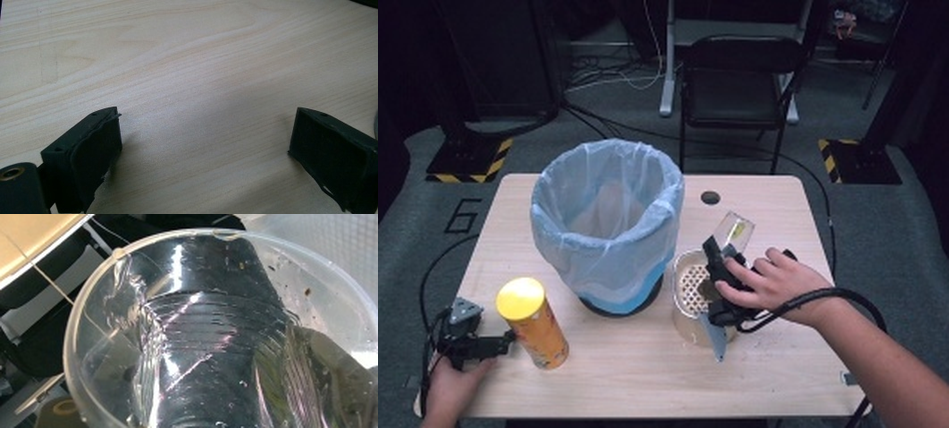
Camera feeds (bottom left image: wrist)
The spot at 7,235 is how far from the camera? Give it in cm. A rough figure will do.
approximately 13cm

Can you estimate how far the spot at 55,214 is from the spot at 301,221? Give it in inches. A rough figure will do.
approximately 4in

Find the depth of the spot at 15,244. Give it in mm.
approximately 129mm

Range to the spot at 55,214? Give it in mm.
approximately 134mm

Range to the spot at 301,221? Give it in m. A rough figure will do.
approximately 0.15m

